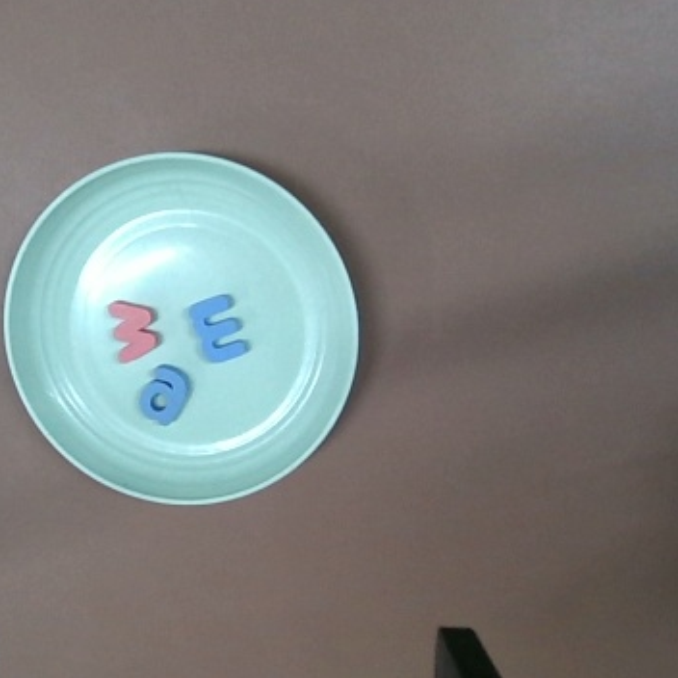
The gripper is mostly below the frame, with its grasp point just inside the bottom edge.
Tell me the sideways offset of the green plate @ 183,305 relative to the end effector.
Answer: My estimate is 37 millimeters left.
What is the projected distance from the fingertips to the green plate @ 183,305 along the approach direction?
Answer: 277 millimeters forward.
